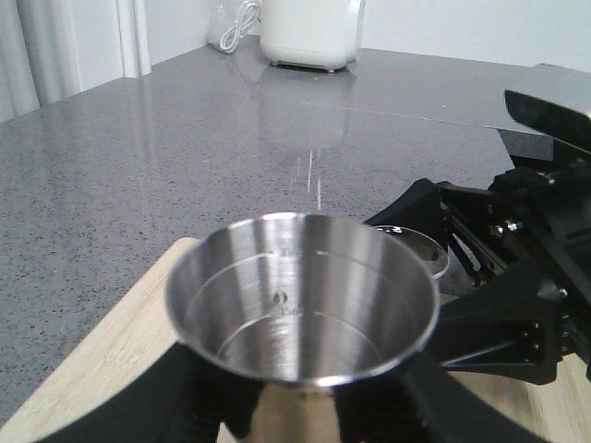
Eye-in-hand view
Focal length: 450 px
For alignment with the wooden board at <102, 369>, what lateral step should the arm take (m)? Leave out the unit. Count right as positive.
-0.097
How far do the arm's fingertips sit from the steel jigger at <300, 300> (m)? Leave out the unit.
0.016
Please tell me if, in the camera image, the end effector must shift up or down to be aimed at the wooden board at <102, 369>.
down
